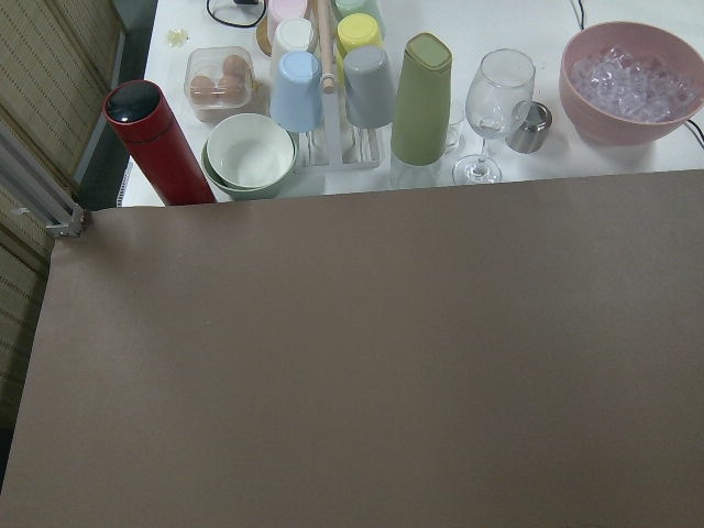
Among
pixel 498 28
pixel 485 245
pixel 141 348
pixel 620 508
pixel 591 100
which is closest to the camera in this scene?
pixel 620 508

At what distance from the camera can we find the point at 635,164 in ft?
2.413

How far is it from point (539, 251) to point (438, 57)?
236 mm

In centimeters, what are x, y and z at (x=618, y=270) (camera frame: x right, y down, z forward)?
(29.0, 0.3, 55.7)

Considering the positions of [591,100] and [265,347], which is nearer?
[265,347]

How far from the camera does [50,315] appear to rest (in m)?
0.562

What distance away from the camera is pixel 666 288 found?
545 mm

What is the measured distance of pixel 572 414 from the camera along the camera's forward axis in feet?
1.610

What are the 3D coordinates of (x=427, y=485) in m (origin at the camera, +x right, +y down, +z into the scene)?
(0.068, 0.200, 0.467)

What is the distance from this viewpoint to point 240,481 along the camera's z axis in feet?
1.564

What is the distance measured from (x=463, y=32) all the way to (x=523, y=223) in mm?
428

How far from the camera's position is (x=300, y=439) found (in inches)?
19.35

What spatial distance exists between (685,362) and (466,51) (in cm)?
56.8

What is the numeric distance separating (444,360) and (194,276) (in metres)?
0.290

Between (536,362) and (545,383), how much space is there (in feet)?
0.072

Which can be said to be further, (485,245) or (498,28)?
(498,28)

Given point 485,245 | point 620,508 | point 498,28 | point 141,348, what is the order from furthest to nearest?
point 498,28 > point 485,245 > point 141,348 > point 620,508

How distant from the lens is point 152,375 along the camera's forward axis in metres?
0.526

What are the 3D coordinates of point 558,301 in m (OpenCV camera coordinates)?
(0.218, 0.037, 0.544)

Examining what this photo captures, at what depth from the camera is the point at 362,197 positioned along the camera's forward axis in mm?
616

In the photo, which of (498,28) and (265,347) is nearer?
(265,347)

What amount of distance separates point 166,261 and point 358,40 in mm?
366

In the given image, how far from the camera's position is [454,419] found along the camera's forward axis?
493mm
